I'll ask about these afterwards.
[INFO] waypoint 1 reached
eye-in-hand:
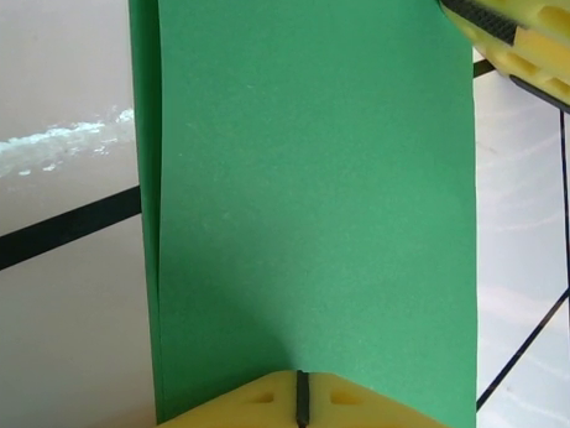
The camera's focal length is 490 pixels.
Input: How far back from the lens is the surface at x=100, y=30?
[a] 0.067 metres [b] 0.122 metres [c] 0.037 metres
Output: a
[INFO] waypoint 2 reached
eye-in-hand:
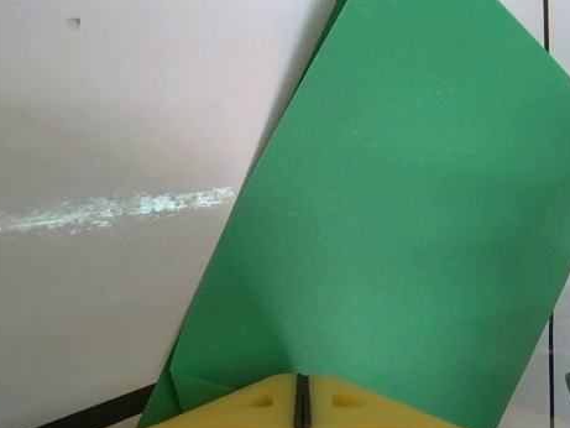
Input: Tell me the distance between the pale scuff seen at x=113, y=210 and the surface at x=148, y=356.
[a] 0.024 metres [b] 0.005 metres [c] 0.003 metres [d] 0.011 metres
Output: a
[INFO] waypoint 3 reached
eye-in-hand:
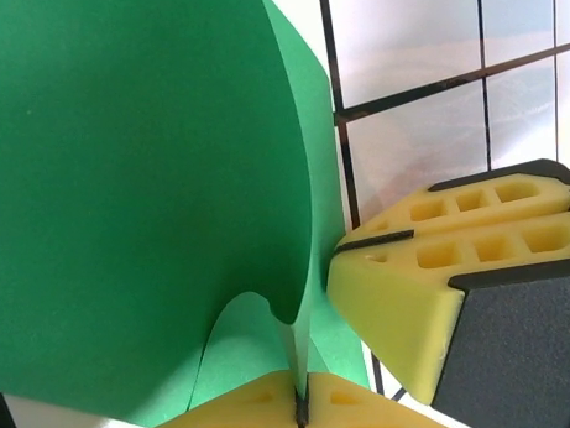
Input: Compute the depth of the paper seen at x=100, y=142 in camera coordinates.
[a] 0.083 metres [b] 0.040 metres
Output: a
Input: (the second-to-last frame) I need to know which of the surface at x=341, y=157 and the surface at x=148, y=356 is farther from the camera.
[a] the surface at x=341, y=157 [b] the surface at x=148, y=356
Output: a
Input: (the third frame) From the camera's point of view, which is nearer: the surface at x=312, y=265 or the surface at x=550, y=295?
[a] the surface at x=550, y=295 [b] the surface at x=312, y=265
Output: a
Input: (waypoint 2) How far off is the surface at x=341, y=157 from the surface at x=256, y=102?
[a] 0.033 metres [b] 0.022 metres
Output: b
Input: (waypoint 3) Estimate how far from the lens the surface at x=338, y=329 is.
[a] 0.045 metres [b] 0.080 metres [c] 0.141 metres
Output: c
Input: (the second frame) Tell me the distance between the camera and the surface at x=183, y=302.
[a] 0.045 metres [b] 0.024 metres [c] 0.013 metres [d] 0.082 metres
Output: d
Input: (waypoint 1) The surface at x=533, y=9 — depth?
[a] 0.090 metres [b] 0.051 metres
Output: a
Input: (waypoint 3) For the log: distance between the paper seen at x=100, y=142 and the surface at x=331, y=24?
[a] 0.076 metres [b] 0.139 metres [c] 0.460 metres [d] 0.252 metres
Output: a
